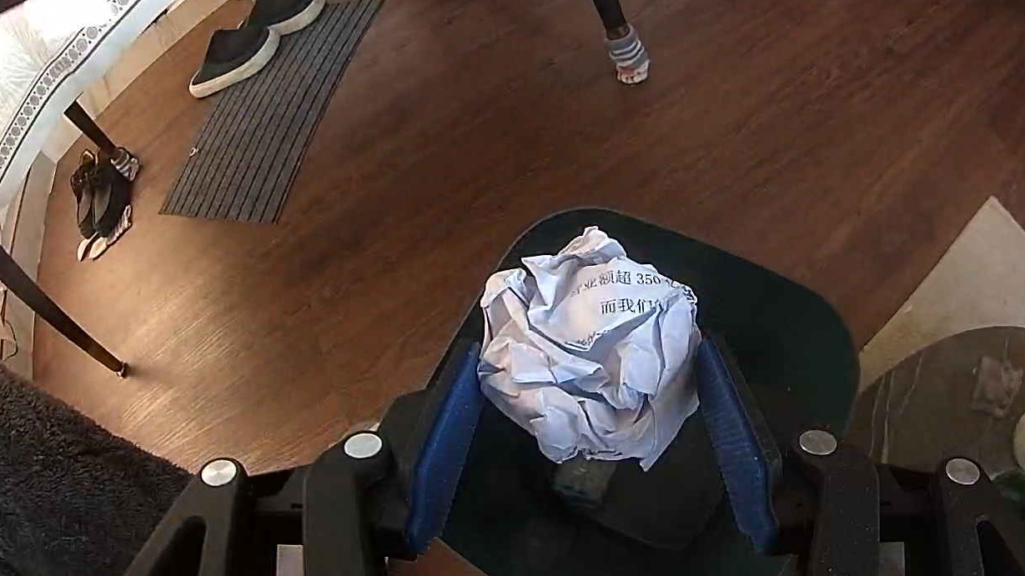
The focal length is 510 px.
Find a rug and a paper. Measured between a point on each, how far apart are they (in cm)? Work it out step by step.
Rug: pixel (240, 167), depth: about 79.8 cm
Paper: pixel (588, 336), depth: about 10.6 cm
Offset across the image: about 66.4 cm
Depth offset = 79.8 - 10.6 = 69.2 cm
Total distance = sqrt(offset across the image^2 + depth offset^2) = sqrt(66.4^2 + 69.2^2) = 95.9 cm
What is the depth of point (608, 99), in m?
0.735
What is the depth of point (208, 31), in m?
1.122
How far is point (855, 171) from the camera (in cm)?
61.8
